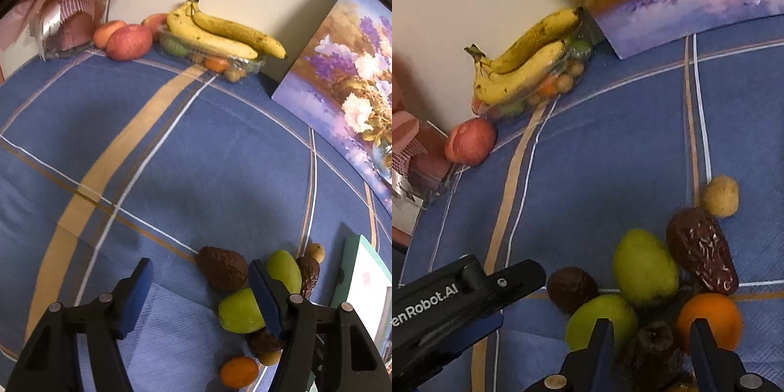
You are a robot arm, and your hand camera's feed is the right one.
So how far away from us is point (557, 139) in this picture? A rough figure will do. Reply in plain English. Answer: The distance between the lens and point (557, 139) is 333 mm.
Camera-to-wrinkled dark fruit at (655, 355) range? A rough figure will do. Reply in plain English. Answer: The estimated depth of the wrinkled dark fruit at (655, 355) from the camera is 111 mm.
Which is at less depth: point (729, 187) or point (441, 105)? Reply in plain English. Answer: Between point (729, 187) and point (441, 105), the one that comes first in depth is point (729, 187).
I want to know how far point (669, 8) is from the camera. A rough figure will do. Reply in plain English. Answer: From the lens, point (669, 8) is about 280 mm away.
